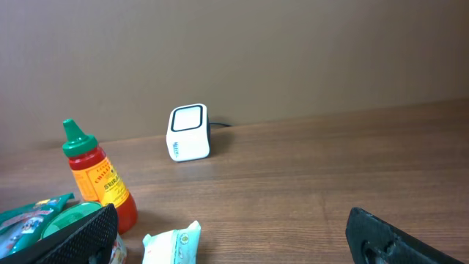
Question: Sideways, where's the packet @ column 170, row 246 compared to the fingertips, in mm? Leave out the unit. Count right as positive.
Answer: -71

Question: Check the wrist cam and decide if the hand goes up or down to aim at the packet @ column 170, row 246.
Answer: down

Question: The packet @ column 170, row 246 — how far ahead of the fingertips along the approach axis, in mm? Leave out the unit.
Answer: 119

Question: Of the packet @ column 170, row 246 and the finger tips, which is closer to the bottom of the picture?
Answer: the packet @ column 170, row 246

